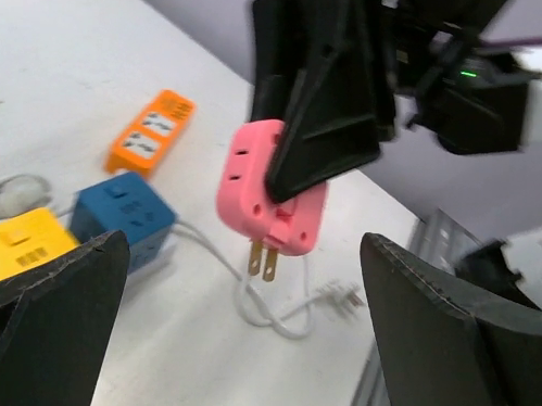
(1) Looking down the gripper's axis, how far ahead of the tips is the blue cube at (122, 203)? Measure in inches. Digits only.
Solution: 4.8
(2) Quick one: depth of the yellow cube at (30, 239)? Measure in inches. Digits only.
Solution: 10.8
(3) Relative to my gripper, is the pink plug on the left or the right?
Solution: right
